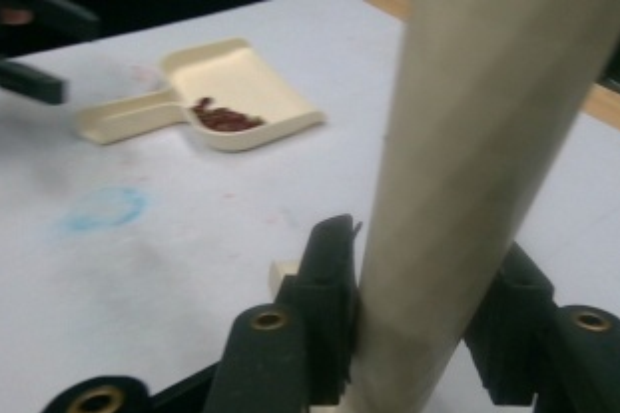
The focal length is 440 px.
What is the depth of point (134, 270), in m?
0.271
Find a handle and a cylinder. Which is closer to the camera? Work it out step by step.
Handle: at (110, 122), depth ≈ 36.2 cm
Cylinder: at (489, 132), depth ≈ 5.4 cm
Compare the depths: 5.4 < 36.2
Closer: cylinder
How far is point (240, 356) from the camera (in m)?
0.062
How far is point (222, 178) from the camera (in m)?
0.331
